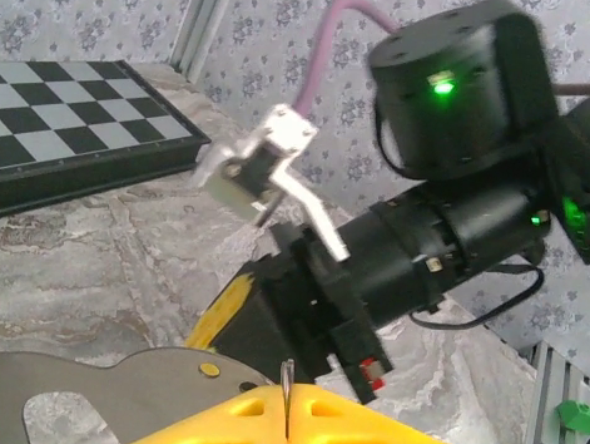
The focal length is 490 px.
Q: The spot at pixel (x=522, y=82) is how far from the camera? Tell me briefly.
A: I'd say 21.0 centimetres.
Q: What depth does the camera see the spot at pixel (x=440, y=30) at? Tell me briefly.
A: Looks like 21.7 centimetres.
Q: From where the camera stands, is the spot at pixel (x=186, y=77) or the spot at pixel (x=158, y=191) closer? Tell me briefly.
A: Looks like the spot at pixel (x=158, y=191).
Q: is the spot at pixel (x=321, y=432) nearer to camera compared to the spot at pixel (x=474, y=272)
Write 1 for yes and 0 for no.
A: 1
Q: What is the distance between the spot at pixel (x=440, y=30) and the spot at pixel (x=321, y=432), measured point to point? Tell me briefly.
A: Straight line: 19.5 centimetres.
